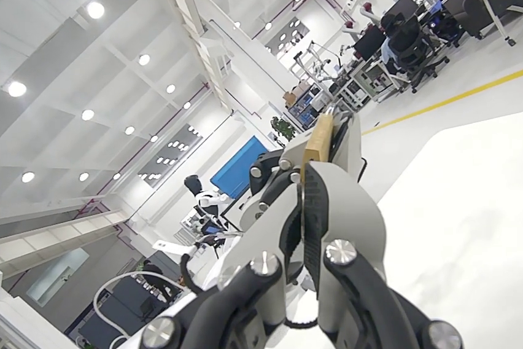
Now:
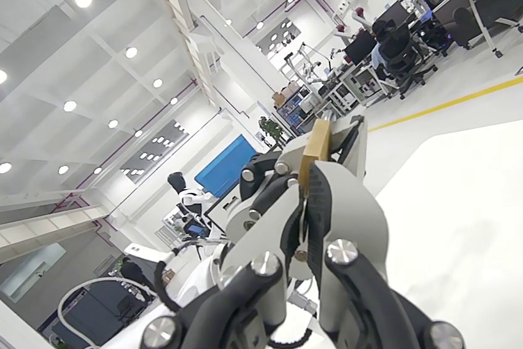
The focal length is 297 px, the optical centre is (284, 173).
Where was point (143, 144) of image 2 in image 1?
[159, 149]
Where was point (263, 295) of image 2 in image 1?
on the gripper
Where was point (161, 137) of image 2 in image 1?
[176, 142]
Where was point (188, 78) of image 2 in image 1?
[200, 83]
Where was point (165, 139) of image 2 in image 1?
[180, 143]
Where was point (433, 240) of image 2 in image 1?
[441, 230]
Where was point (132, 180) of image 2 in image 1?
[150, 185]
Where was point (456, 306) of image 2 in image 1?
[462, 292]
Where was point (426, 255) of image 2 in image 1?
[435, 244]
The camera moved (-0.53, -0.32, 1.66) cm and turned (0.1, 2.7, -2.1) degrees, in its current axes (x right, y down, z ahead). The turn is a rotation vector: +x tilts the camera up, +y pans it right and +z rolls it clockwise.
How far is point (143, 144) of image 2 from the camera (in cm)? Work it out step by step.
In image 1: (159, 149)
Lens distortion: small
Corrected for the turn = (159, 149) rotated by (-0.1, -2.7, 2.1) degrees = (143, 144)
Shift in x = 143 - 143 = 0 px, too small to triangulate
Depth: about 569.3 cm
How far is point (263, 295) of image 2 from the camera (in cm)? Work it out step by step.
In image 1: it moves with the camera, so can't triangulate
Depth: about 7.9 cm
